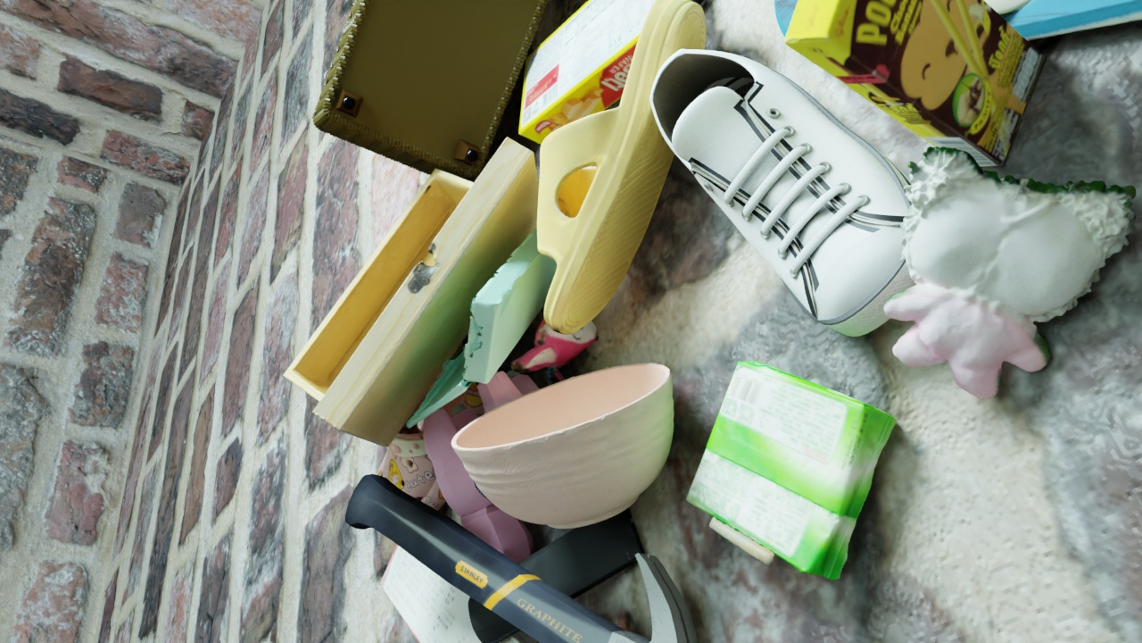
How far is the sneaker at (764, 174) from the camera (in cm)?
48.7
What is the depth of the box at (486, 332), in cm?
65.3
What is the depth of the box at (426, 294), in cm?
70.4
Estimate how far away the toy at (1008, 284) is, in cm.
37.8
